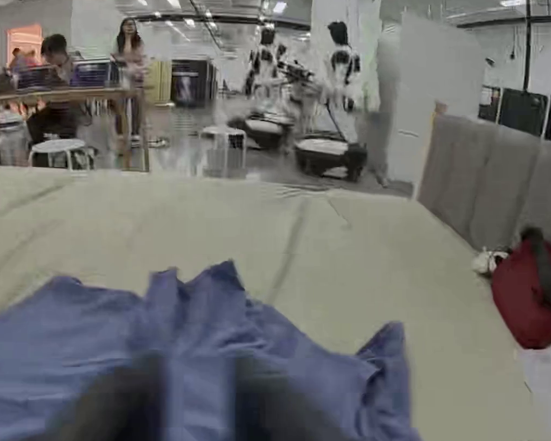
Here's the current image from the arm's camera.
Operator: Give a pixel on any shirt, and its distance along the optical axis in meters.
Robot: (x=30, y=364), 0.26 m
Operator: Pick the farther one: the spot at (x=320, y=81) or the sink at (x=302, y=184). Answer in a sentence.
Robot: There isn't a sink in this view.
